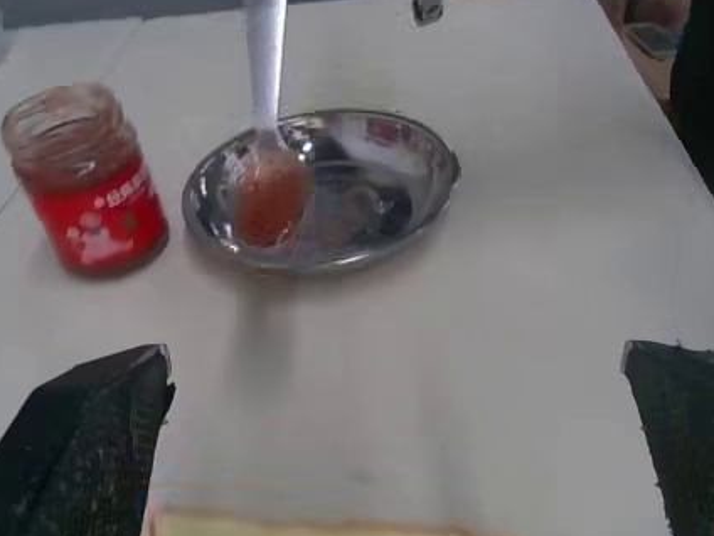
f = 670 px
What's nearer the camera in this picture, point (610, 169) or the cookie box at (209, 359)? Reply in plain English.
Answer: I don't see a cookie box.
